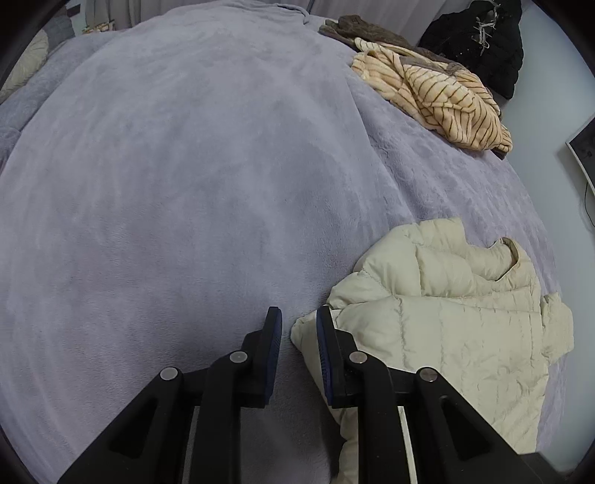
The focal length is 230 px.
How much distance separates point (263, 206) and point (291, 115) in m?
0.12

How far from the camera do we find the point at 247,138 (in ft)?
0.61

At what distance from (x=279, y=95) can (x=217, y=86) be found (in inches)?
2.91

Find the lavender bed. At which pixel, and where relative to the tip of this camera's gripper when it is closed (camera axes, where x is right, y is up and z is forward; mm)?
(185,179), offset (-87, 91, 23)

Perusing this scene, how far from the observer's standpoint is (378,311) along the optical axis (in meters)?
0.12

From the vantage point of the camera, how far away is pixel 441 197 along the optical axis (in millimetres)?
247

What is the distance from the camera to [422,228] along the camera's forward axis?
169 millimetres

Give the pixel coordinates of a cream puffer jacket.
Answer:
(439,312)

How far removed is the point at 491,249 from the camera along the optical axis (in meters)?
0.24

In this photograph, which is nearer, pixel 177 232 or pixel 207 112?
pixel 177 232

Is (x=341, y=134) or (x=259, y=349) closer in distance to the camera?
(x=259, y=349)

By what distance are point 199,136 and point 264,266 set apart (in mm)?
130

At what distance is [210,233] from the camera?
0.15m

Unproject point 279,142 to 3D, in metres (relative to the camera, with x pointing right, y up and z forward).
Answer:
(-0.019, 0.102, 0.194)

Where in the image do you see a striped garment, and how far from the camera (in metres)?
(434, 96), 0.293 metres

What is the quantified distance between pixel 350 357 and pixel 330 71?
0.39m

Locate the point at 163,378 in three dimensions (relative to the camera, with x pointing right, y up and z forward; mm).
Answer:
(-50, -46, 64)

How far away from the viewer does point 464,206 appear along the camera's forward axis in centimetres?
26.3

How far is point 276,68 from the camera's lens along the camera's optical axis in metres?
0.25

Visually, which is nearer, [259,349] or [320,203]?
[259,349]
